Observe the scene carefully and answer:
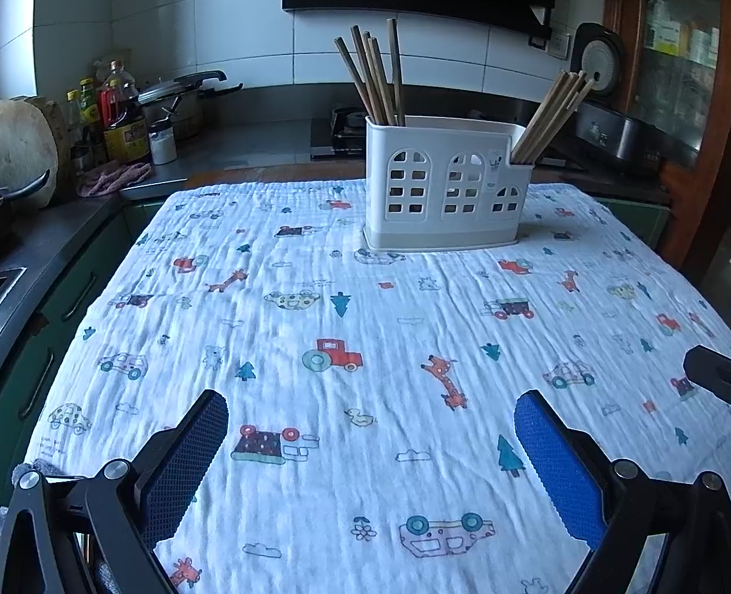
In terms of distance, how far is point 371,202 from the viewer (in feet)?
1.247

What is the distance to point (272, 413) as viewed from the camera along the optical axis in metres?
0.234

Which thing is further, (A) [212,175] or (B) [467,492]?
(A) [212,175]

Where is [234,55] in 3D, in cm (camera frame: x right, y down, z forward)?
(-42.7, -77.5, 90.5)

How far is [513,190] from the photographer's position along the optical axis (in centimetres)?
37.9

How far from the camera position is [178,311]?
1.016 feet

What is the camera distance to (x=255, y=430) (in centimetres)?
22.2

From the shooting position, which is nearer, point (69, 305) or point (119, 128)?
point (69, 305)

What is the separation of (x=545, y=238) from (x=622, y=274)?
12.2 centimetres

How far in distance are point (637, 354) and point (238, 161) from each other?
0.780 m

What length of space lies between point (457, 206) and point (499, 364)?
0.187 m

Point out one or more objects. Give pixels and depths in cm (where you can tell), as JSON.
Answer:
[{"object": "pot", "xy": [182, 104]}, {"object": "printed cloth", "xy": [368, 382], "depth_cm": 25.9}, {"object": "white utensil holder", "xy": [446, 191], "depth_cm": 36.4}]

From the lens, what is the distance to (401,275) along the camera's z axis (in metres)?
0.368

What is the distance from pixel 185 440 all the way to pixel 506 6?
1.354 meters

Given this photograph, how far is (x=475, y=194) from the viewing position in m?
0.372

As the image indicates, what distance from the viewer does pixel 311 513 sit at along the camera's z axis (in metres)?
0.180

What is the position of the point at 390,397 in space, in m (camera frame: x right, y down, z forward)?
(0.018, 0.072, 0.249)

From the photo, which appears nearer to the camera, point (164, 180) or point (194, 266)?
point (194, 266)
